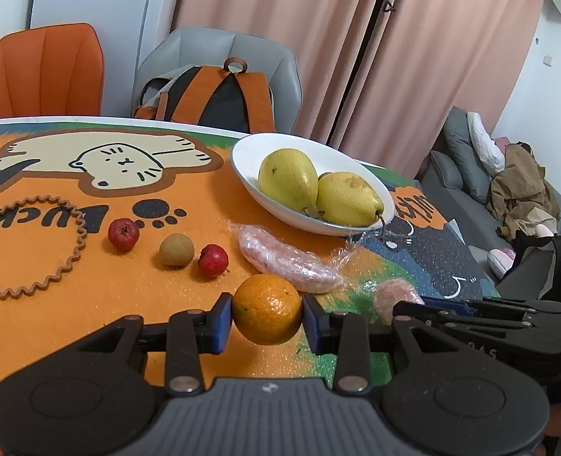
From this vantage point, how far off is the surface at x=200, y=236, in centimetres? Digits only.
25.4
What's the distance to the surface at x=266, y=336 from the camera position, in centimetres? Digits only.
12.9
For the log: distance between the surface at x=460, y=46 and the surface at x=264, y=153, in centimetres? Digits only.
190.1
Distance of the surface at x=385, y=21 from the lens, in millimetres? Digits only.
1185
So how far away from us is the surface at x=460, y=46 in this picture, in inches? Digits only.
52.2
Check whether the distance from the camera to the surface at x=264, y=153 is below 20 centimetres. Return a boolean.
false
